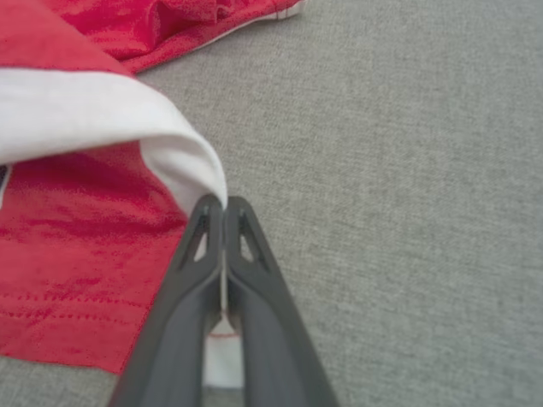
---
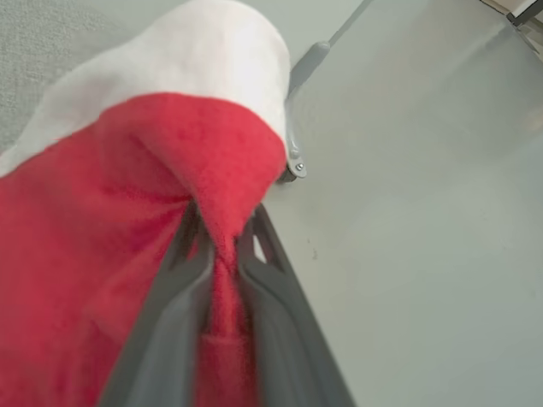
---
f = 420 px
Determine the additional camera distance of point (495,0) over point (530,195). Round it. 1.57 meters
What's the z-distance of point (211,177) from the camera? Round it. 0.09 meters
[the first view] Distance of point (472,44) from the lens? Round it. 0.20 meters
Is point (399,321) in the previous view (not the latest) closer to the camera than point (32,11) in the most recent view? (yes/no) yes
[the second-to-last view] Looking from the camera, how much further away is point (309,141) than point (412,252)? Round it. 0.02 meters
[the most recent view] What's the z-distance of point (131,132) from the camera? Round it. 0.10 meters
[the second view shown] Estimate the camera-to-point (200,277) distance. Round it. 0.08 meters
